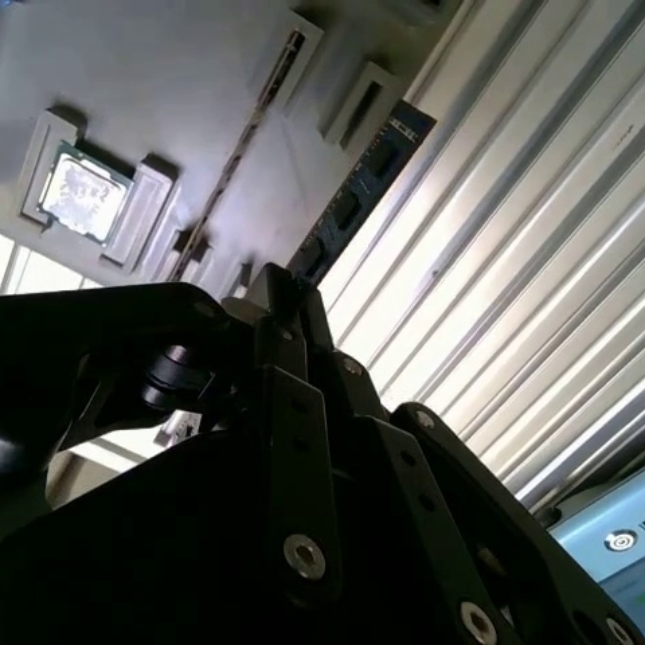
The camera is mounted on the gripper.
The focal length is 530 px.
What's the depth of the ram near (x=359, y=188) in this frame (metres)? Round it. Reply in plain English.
The estimated depth of the ram near (x=359, y=188) from the camera is 0.14 m.

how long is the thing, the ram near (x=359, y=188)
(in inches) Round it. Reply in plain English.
The object referred to as the ram near (x=359, y=188) is roughly 2 in long.

